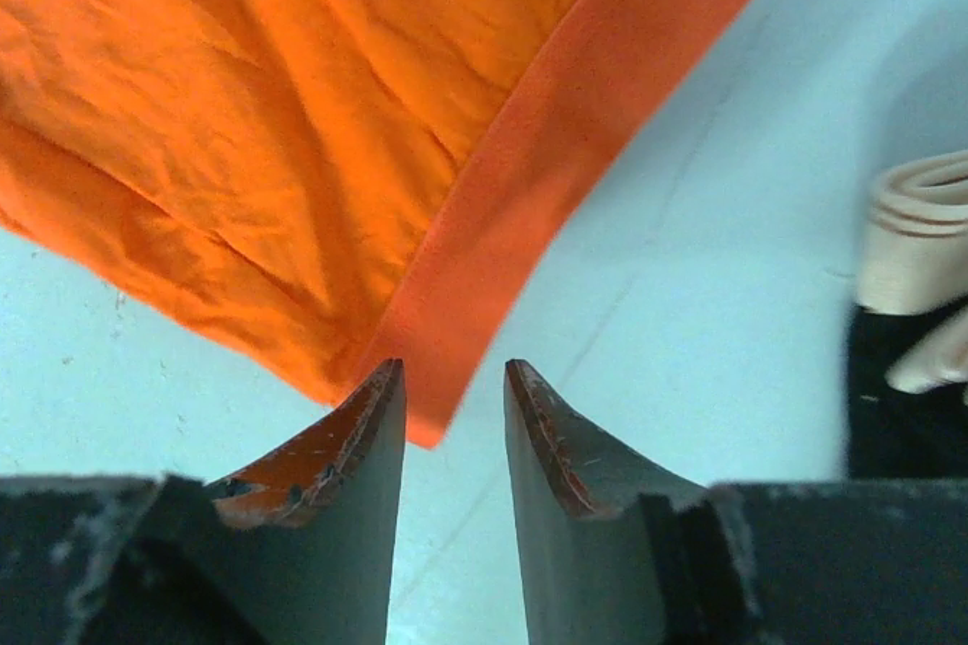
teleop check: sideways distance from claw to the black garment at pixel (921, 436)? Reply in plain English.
It comes to 0.128 m to the right.
